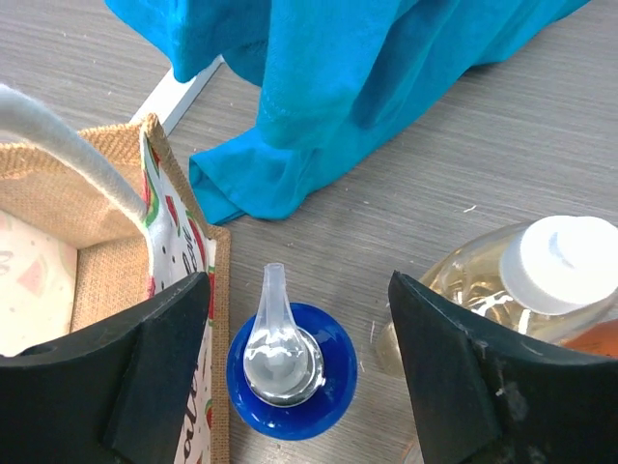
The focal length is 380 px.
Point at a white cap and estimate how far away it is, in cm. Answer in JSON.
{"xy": [558, 270], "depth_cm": 11.5}
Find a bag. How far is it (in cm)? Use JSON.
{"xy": [91, 246], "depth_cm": 33.0}
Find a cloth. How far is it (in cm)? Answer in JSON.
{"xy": [349, 72], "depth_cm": 13.7}
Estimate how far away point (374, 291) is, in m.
0.300
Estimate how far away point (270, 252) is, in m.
0.319
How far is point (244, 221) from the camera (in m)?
0.331
